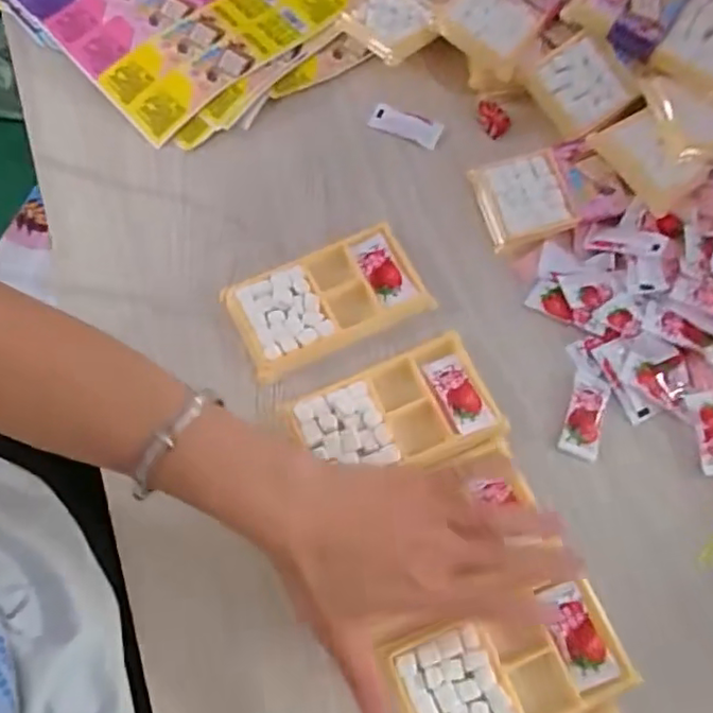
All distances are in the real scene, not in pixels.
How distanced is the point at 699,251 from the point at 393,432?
10.44 inches

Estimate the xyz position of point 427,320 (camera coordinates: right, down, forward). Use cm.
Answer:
(5.1, -2.6, 46.4)

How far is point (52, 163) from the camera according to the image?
0.519 m

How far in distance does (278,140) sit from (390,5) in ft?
0.531

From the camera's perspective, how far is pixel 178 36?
54.5cm

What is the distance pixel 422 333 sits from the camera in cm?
46.0

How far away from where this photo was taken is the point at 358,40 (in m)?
0.566

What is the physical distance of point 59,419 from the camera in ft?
1.010

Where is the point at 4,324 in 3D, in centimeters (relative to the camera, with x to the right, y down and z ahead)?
(-15.7, -1.4, 28.7)

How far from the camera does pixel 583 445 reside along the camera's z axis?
0.430 m

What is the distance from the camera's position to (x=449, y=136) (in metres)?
0.540

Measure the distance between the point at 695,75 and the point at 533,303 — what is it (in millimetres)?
237

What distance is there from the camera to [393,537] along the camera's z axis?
33.3 centimetres

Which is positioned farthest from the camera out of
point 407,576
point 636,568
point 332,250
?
point 332,250

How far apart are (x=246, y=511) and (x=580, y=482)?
0.757 ft

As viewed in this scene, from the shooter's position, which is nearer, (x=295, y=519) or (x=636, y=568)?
(x=295, y=519)

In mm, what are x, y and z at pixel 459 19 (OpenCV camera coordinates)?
(85, -277, 527)

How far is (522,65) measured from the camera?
0.533 meters

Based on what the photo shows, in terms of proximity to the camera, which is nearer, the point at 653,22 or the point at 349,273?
the point at 349,273

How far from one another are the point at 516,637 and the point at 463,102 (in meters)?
0.419

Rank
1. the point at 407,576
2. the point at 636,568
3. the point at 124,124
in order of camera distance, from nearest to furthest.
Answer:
the point at 407,576, the point at 636,568, the point at 124,124

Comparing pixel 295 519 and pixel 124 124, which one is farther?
pixel 124 124

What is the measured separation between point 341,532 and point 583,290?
10.19 inches
